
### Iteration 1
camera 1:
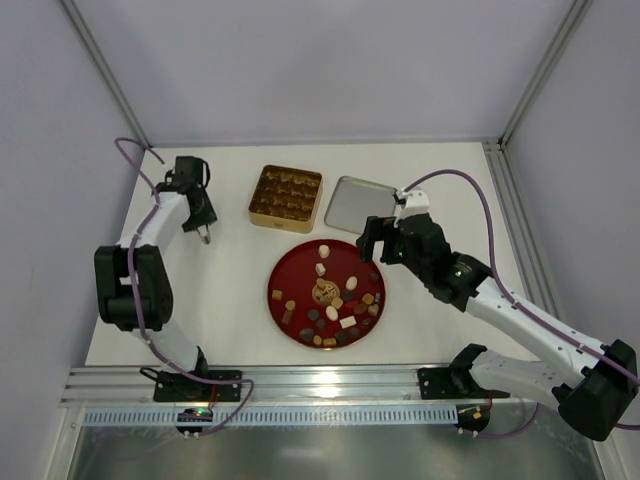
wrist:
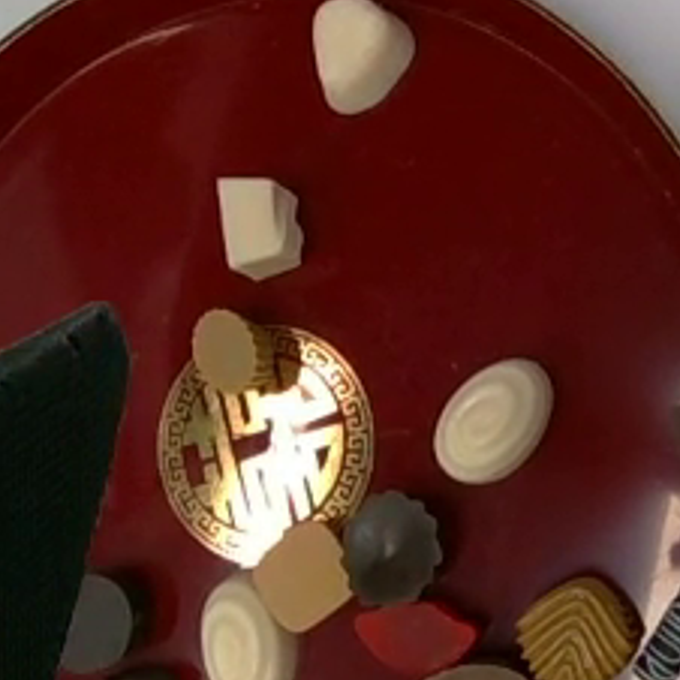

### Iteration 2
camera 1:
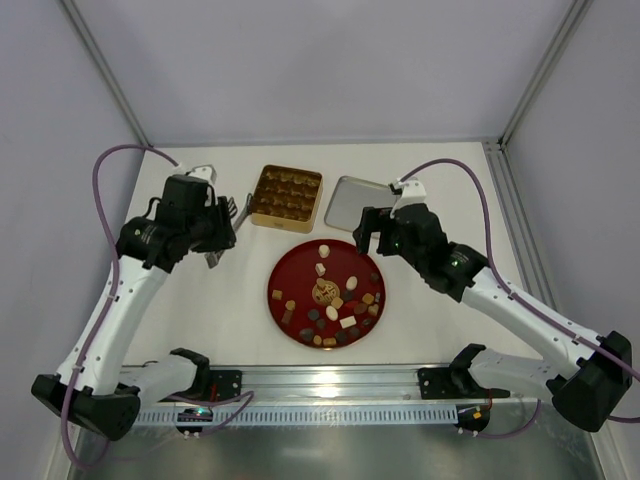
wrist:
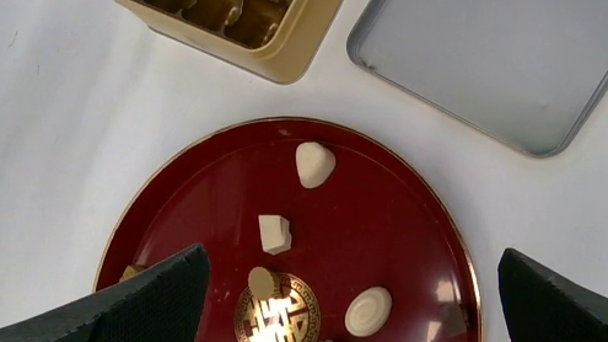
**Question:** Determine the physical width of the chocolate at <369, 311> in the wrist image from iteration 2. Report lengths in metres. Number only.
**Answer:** 0.027

